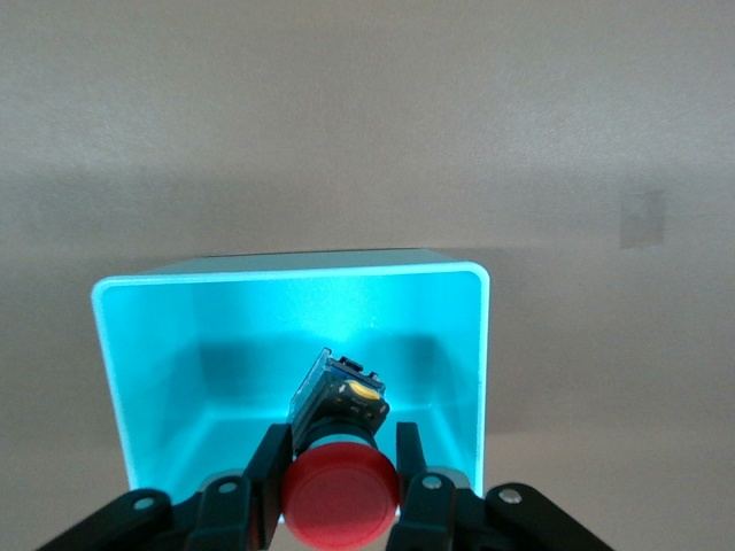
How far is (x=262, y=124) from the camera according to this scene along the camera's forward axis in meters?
0.21

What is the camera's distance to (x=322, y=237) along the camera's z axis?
0.23 meters

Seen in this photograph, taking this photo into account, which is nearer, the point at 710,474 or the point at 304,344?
the point at 304,344

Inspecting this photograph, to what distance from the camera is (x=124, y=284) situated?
0.16 metres

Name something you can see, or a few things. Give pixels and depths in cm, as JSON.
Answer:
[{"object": "red button", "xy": [342, 502], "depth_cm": 13.6}, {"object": "cyan box", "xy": [115, 343], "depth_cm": 16.5}]

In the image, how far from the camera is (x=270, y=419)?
246mm

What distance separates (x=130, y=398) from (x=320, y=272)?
9.1cm

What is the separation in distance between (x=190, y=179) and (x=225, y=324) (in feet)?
0.25

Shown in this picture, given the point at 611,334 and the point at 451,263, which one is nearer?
the point at 451,263

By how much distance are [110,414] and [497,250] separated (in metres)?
0.23

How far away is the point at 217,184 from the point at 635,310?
233mm

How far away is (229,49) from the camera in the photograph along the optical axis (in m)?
0.20

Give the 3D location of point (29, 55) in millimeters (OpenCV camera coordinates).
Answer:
(-155, -102, 200)

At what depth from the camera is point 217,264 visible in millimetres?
188

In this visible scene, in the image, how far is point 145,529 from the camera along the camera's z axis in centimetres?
10.1

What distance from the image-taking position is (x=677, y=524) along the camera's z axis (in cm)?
28.2

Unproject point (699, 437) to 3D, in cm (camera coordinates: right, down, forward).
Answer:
(19.9, 9.5, 26.7)
